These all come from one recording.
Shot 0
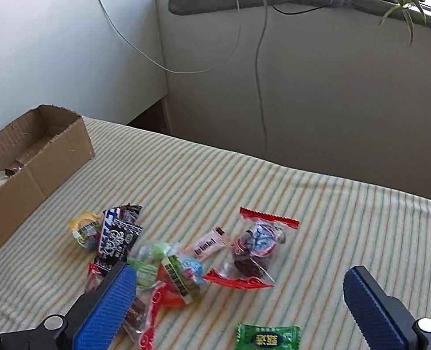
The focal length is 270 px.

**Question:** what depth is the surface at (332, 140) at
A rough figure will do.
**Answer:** about 61 centimetres

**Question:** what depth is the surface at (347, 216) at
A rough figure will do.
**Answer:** about 25 centimetres

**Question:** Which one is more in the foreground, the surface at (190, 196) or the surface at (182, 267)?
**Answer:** the surface at (182, 267)

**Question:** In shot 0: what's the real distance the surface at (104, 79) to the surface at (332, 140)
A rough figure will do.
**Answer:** about 56 centimetres

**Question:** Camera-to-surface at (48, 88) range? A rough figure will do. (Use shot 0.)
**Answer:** about 45 centimetres

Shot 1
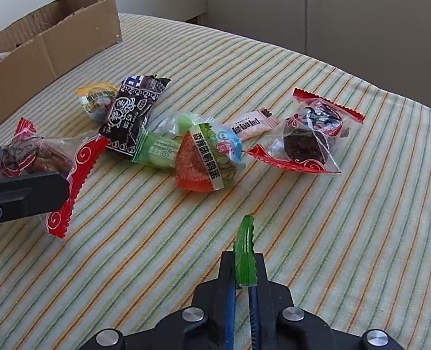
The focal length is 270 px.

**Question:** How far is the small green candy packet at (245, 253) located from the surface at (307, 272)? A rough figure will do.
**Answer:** about 5 centimetres

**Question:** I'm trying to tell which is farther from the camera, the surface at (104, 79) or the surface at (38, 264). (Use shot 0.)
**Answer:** the surface at (104, 79)

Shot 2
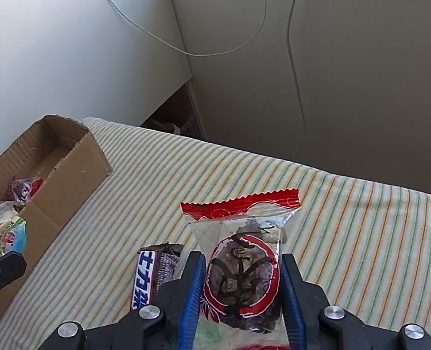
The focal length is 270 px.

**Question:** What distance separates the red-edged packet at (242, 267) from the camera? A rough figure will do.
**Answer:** about 10 centimetres

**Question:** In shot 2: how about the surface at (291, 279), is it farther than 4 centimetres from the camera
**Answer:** yes

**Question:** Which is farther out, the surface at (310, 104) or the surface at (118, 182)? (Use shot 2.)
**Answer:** the surface at (310, 104)

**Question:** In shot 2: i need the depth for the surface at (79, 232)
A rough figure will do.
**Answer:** about 27 centimetres

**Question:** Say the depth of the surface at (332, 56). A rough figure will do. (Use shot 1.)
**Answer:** about 54 centimetres

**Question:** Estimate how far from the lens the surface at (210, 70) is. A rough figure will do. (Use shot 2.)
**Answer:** about 67 centimetres

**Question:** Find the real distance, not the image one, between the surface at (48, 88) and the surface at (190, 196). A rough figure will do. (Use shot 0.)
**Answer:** about 40 centimetres

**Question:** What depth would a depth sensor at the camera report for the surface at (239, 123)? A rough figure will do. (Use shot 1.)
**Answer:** about 19 centimetres

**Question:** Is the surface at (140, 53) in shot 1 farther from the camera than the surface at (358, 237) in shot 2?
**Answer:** yes

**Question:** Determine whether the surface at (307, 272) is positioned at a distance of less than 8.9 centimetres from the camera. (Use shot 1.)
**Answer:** no

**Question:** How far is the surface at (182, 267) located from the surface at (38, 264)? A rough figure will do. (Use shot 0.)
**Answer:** about 17 centimetres

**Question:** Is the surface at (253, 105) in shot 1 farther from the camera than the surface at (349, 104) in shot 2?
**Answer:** no

